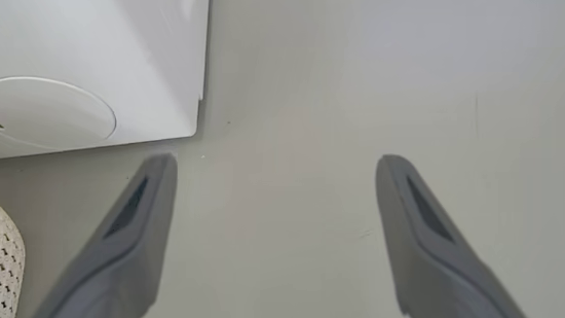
Say the depth of the spot at (x=373, y=29).
Answer: Looks like 44.4 cm.
What's the range from the camera to the spot at (x=242, y=26)?
Answer: Looks like 47.2 cm.
In this image, is the round cover over 20 cm away from the camera?
Answer: Yep
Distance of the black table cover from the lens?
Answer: This photo doesn't show any black table cover.
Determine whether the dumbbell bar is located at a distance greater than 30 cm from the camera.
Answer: I don't see the dumbbell bar anywhere in the frame.
